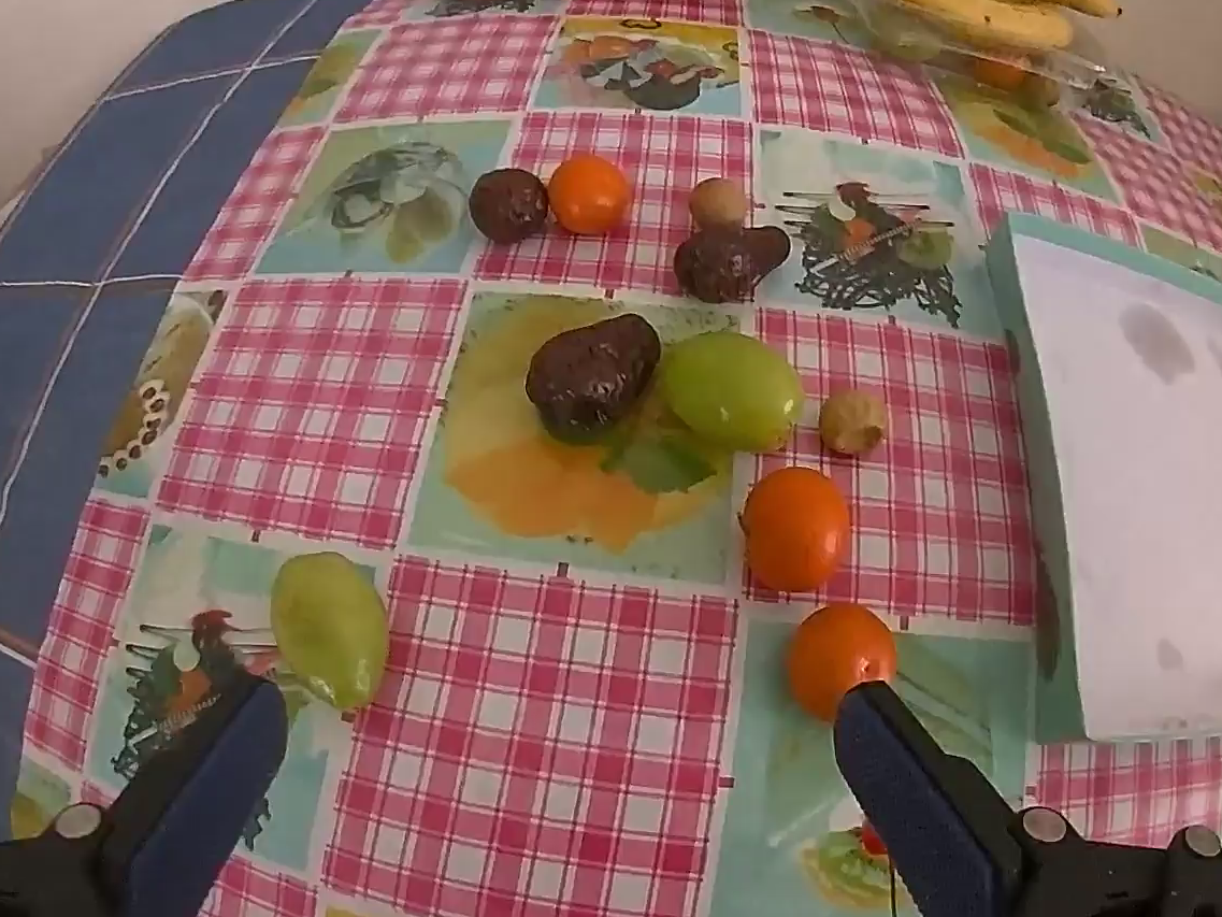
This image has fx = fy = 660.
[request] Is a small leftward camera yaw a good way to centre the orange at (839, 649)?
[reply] no
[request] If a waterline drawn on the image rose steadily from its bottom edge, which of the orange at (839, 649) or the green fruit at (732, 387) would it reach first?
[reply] the orange
